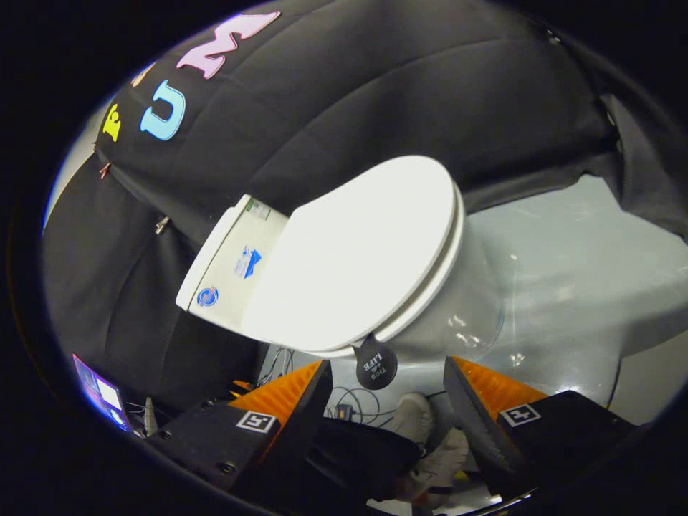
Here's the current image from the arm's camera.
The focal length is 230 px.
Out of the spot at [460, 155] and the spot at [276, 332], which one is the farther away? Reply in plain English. The spot at [460, 155], I'd say.
